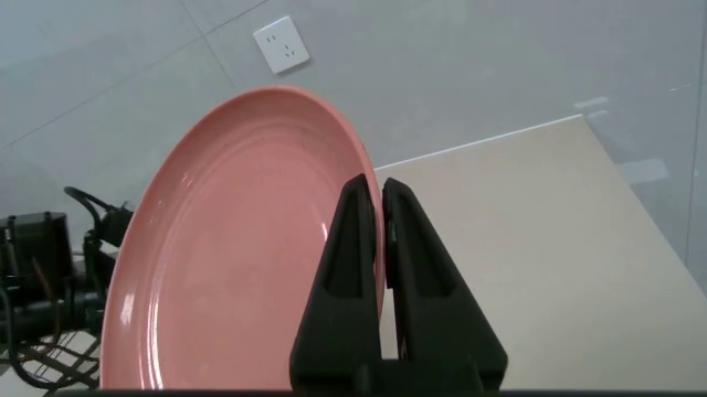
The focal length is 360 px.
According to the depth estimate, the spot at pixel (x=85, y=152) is 37 inches from the camera.
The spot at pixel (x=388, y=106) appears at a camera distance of 27 inches.
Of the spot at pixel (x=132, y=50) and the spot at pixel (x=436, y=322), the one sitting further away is the spot at pixel (x=132, y=50).
